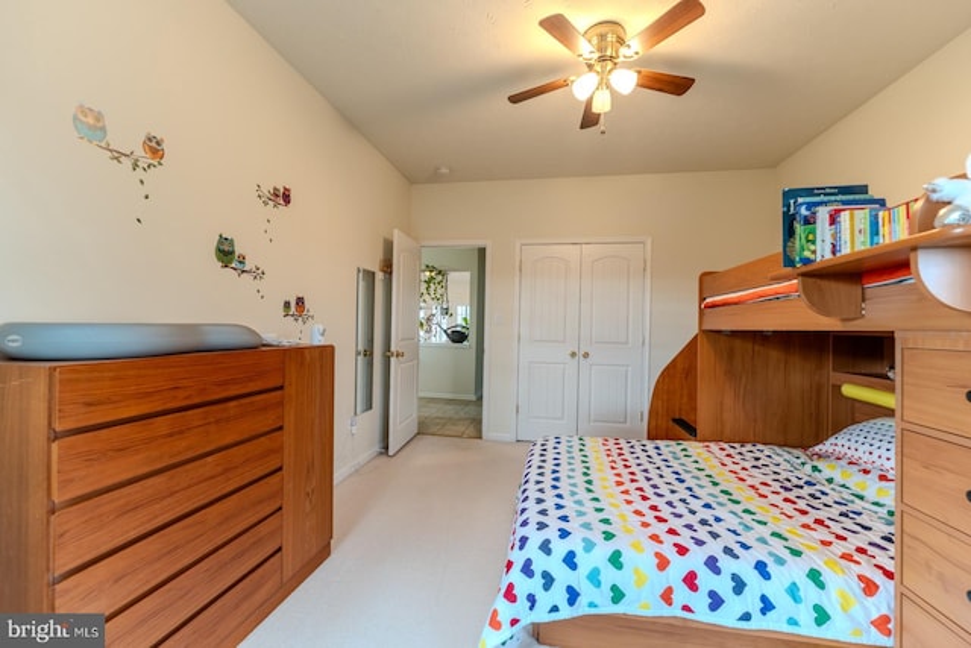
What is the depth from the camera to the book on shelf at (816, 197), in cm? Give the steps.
Edges: (781, 192), (869, 192)
True size across the line of sight ≈ 29.9 cm
Size in pixels = 869 − 781 = 88 px
Focal length ≈ 390 px
Depth = focal length × true size ÷ size in pixels = 390 × 29.9 ÷ 88 = 132.5 cm
